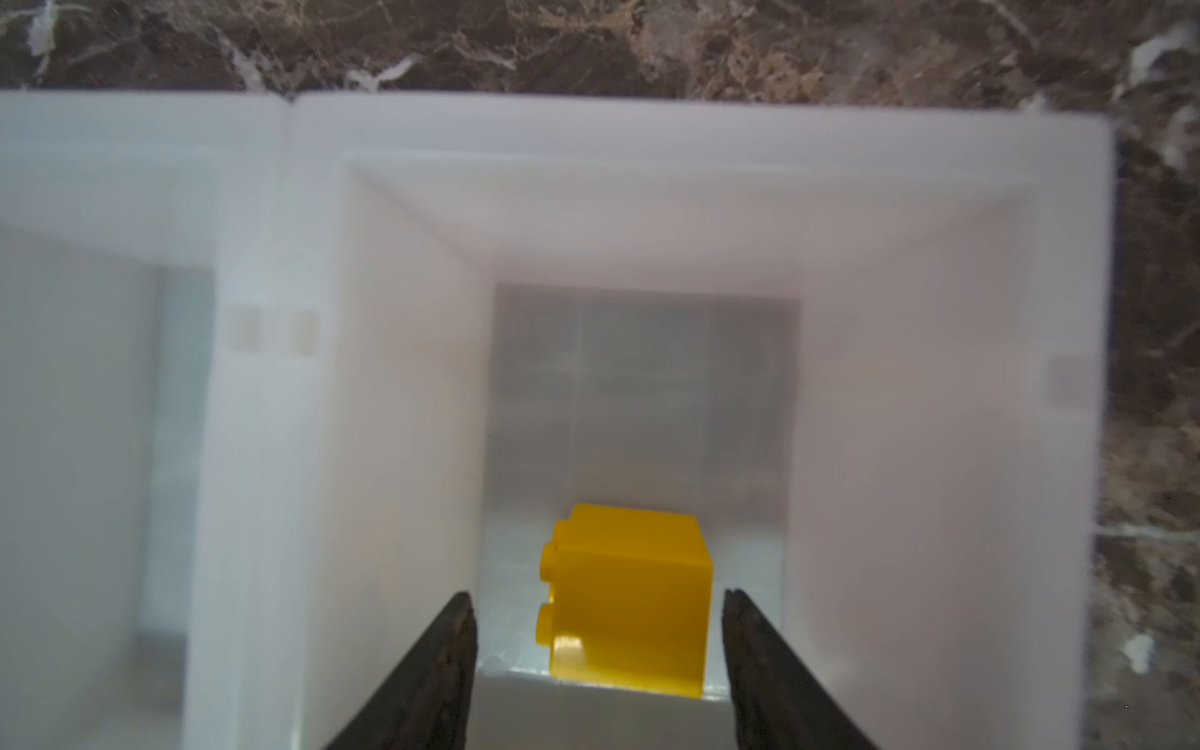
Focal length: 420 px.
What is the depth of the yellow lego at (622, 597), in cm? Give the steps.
True size ≈ 3.9 cm
Edges: (550, 590), (708, 607)
Apparent size = sqrt((708 - 550)^2 + (607 - 590)^2) = 159 px
Distance = focal length * true size / apparent size = 420 * 3.9 / 159 = 10.3 cm
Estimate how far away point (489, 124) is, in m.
0.063
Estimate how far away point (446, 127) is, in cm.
6.3
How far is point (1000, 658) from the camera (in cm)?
6.1
